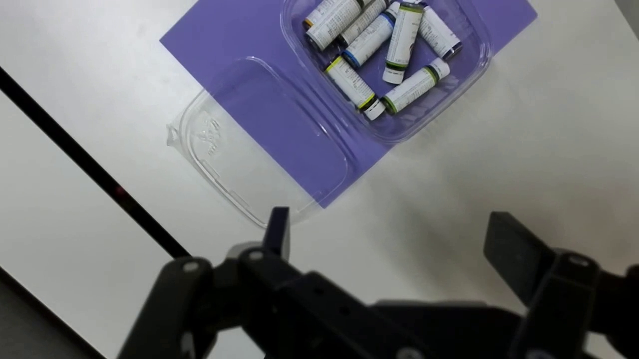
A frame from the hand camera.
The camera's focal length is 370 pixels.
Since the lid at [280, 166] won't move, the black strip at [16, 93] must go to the right in the image to meet it.
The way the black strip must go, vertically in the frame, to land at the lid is down.
